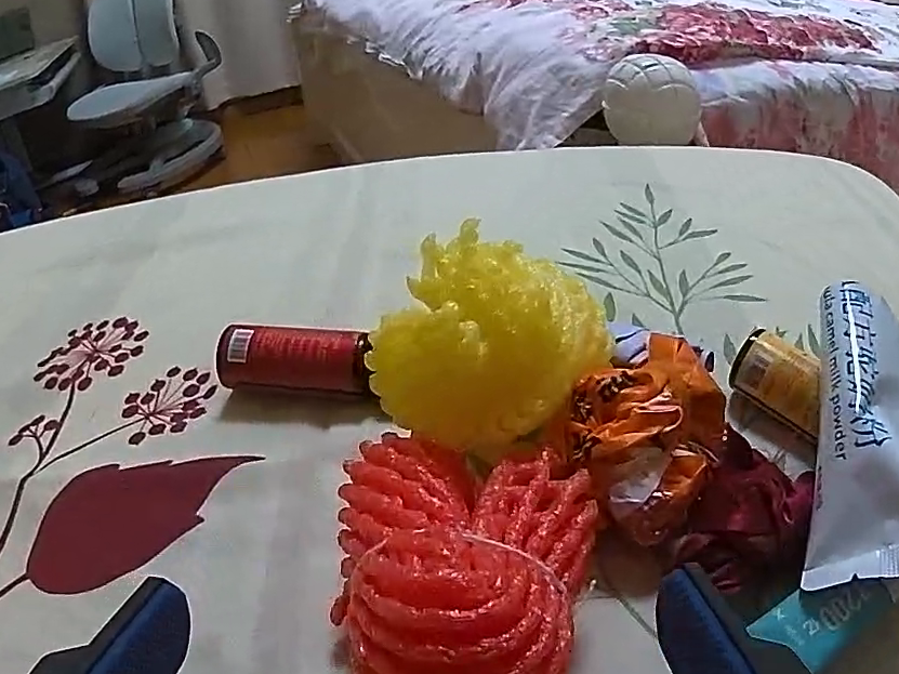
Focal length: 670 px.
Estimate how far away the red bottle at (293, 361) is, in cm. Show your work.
Actual size ~ 2.3 cm
Endpoints: (292, 395), (296, 327)
Size in pixels = sqrt((296 - 292)**2 + (395 - 327)**2) = 68 px
Depth = focal length * actual size / size in pixels = 670 * 2.3 / 68 = 22.7 cm
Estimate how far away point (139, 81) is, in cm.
209.8
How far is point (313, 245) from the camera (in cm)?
31.9
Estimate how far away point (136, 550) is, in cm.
18.9
